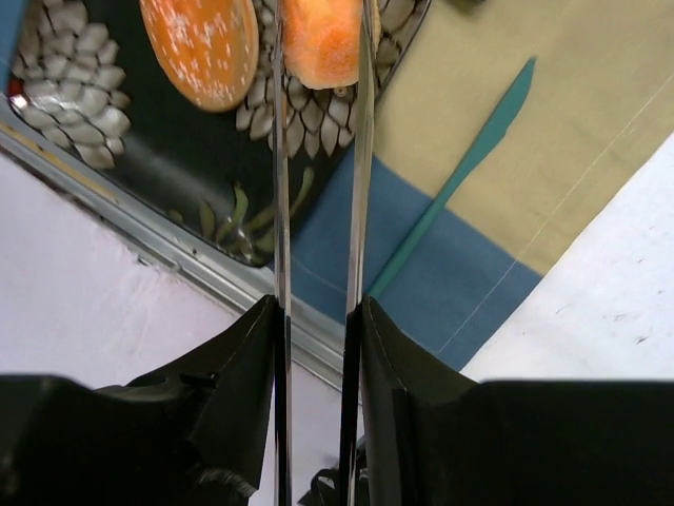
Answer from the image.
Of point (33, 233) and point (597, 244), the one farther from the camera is point (33, 233).
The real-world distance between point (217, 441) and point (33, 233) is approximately 33 centimeters.
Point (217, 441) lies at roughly 7 centimeters from the camera.
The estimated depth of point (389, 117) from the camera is 23 centimeters.
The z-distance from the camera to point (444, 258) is 26 centimeters.
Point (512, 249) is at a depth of 25 centimeters.
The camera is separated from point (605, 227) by 24 centimeters.
